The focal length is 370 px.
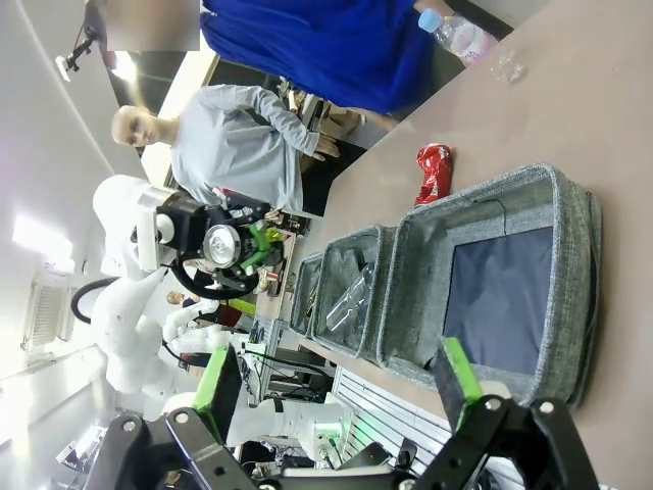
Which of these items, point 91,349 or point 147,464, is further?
point 91,349

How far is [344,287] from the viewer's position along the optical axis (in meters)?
0.82

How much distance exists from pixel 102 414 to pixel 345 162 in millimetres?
4476

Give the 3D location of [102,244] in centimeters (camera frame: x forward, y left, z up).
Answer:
(350.6, 246.0, 8.8)

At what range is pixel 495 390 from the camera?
0.11m

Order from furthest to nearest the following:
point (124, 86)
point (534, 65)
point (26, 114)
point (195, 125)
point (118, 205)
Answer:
1. point (124, 86)
2. point (26, 114)
3. point (195, 125)
4. point (118, 205)
5. point (534, 65)

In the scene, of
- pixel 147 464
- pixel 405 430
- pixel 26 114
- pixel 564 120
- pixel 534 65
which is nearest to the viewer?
pixel 147 464

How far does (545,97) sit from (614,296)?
0.916ft

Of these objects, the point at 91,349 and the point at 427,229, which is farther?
the point at 91,349

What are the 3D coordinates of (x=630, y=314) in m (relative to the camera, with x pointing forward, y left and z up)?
(0.240, -0.266, -0.055)

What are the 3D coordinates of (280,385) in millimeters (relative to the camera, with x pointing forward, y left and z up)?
(2658, 358, -1010)

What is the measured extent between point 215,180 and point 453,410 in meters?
1.28

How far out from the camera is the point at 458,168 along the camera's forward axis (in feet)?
1.87

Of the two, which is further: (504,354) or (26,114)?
(26,114)

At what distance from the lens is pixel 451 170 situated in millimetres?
589

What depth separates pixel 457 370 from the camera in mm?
124

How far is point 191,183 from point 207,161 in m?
0.16

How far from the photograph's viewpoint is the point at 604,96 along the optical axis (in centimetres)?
29.7

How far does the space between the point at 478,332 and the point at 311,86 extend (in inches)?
26.89

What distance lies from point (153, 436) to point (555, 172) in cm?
33.1

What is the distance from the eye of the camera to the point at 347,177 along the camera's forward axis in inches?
45.85

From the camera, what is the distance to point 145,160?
183.78 inches

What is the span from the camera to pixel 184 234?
1.523 feet
